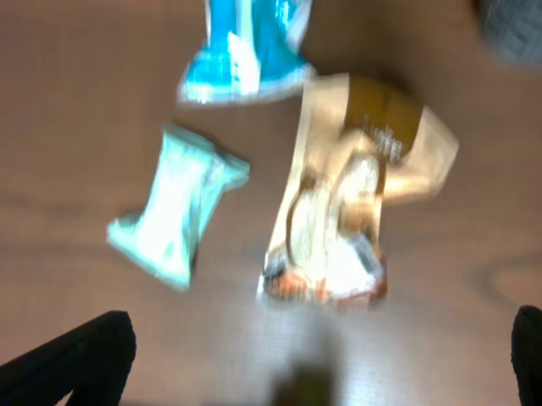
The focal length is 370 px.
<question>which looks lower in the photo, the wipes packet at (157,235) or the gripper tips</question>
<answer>In the photo, the gripper tips appear lower than the wipes packet at (157,235).</answer>
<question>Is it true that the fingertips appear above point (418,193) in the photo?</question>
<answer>No.</answer>
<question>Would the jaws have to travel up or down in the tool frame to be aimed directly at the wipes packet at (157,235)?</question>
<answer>To aim directly at the wipes packet at (157,235), the end effector must shift, in its own frame, down.</answer>
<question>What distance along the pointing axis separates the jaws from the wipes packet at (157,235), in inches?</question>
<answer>The approach depth from the fingertips to the wipes packet at (157,235) is about 8in.</answer>
